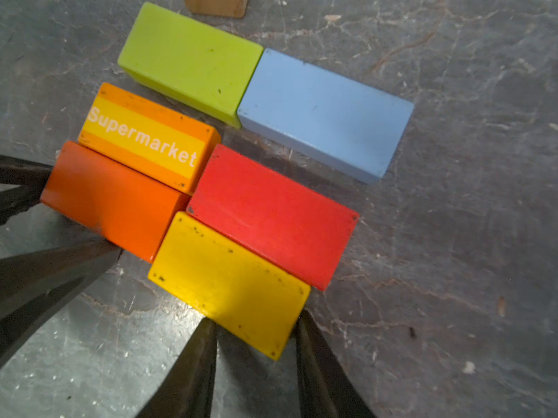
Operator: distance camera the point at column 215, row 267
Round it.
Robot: 0.09 meters
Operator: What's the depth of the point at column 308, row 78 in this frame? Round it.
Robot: 0.09 meters
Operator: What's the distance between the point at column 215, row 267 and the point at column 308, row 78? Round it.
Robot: 0.08 meters
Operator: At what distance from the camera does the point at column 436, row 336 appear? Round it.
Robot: 0.10 meters
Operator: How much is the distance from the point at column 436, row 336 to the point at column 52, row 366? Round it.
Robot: 0.17 meters
